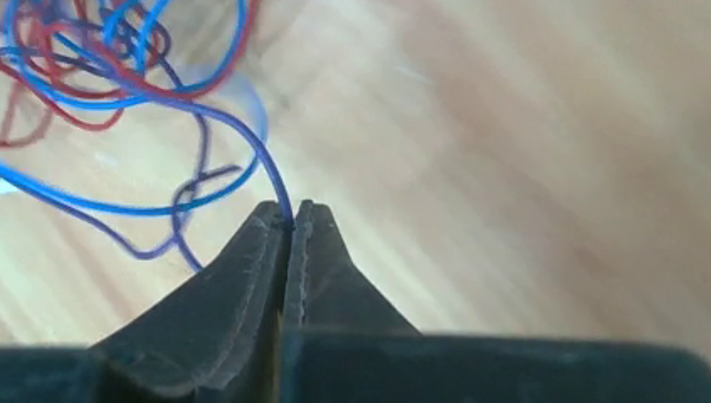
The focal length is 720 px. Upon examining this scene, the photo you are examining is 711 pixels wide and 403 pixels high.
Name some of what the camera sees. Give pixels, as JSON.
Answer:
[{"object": "blue cable", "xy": [266, 163]}]

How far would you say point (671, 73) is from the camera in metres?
0.161

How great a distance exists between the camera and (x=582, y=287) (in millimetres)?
185

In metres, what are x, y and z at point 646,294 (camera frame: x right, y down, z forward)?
(0.069, 0.022, 0.180)

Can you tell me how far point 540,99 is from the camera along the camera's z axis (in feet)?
0.567

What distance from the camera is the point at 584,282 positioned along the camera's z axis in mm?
184

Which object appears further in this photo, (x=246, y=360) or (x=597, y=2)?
(x=597, y=2)

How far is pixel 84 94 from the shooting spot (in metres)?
0.222

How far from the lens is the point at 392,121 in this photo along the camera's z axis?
0.188m

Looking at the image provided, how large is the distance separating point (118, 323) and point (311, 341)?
0.232 m

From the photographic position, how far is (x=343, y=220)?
20.3 centimetres

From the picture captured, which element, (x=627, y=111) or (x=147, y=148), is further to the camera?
(x=147, y=148)

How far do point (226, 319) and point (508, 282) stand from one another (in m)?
0.119

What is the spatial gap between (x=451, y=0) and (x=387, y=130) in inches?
1.47

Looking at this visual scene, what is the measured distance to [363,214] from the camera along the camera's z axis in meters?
0.200

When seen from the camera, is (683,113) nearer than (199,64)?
Yes

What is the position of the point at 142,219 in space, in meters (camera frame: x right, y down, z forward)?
(-0.069, 0.006, 0.230)

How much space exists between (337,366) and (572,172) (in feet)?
0.501
